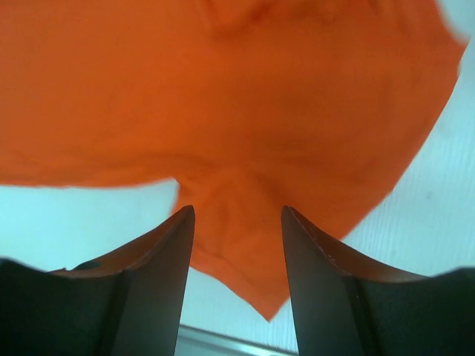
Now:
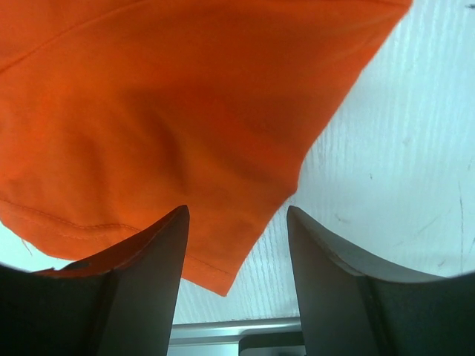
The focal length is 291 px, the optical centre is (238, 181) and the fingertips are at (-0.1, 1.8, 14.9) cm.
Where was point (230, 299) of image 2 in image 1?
[271, 325]
